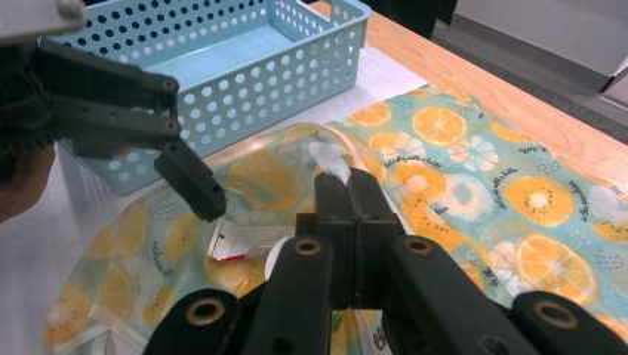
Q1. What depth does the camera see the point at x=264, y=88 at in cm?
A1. 28.8

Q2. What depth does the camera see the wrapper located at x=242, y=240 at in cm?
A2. 23.4

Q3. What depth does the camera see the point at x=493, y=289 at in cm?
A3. 21.4

